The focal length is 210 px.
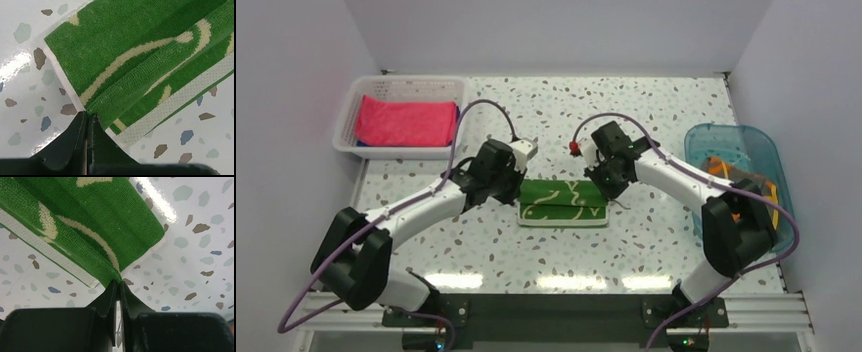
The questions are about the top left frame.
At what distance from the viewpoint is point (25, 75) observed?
0.648 feet

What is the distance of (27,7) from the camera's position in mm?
188

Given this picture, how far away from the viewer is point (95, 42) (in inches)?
7.69

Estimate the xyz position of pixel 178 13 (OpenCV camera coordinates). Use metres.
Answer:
(0.058, -0.070, 0.202)

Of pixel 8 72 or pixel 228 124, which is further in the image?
pixel 228 124

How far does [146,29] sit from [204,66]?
0.07 meters

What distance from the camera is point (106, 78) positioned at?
0.657 feet

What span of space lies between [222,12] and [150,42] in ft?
0.20

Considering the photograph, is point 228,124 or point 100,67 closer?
point 100,67

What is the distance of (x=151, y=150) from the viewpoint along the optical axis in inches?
9.16

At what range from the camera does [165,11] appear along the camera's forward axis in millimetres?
200

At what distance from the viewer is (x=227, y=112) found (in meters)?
0.24

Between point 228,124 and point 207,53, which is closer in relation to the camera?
point 207,53

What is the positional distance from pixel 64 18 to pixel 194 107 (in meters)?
0.16

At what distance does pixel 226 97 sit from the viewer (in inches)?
9.35

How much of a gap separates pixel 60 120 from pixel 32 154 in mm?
45

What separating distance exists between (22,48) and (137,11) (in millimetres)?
113

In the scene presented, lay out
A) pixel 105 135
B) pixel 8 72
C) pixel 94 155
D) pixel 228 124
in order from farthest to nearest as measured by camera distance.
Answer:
pixel 228 124, pixel 8 72, pixel 105 135, pixel 94 155

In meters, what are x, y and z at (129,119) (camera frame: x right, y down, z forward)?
(0.012, 0.032, 0.216)

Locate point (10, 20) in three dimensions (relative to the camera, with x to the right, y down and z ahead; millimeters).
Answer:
(-99, -62, 187)

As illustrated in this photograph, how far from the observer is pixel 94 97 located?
200 millimetres

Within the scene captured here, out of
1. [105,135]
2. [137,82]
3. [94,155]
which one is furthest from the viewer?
[137,82]

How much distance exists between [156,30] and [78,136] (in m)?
0.14
